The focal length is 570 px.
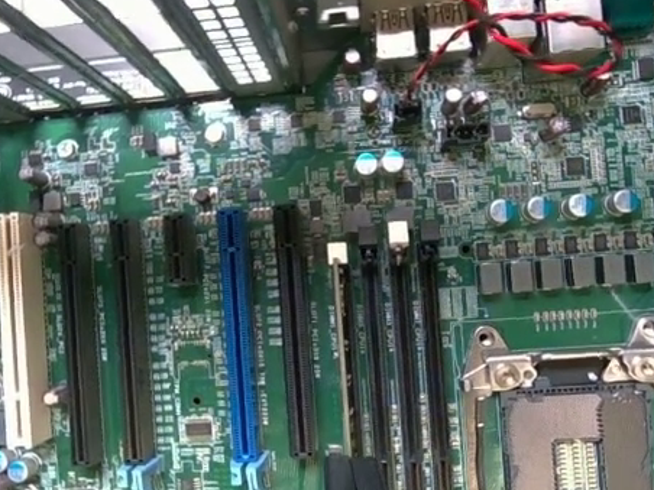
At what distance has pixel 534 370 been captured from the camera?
0.20m

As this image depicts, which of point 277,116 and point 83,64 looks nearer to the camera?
point 83,64

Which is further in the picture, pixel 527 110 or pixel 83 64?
pixel 527 110

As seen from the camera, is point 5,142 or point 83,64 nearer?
point 83,64

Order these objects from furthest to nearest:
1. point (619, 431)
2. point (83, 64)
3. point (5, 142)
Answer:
point (5, 142), point (619, 431), point (83, 64)

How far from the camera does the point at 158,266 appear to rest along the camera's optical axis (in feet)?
0.70

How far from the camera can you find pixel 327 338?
207 millimetres

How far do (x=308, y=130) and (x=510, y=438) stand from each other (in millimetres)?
132

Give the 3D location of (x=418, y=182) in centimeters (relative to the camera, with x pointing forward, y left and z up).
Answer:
(20.9, -3.3, 2.3)

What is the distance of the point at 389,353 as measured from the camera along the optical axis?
205 millimetres

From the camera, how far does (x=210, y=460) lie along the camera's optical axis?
20.8 cm

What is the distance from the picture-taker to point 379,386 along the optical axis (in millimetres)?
202

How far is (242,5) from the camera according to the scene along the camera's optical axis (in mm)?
146

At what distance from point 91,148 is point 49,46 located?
0.201ft

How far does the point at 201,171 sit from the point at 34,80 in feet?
0.21

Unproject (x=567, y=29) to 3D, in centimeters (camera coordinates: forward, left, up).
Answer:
(17.9, -7.4, 6.6)

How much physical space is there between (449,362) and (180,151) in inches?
5.00

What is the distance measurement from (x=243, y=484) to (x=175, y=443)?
3.0cm

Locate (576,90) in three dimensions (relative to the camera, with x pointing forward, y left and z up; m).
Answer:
(0.208, -0.089, 0.055)

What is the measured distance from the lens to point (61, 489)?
0.21 m

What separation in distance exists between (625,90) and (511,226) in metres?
0.06

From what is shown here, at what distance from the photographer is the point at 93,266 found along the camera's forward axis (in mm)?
215

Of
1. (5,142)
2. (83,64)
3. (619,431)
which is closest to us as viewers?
(83,64)
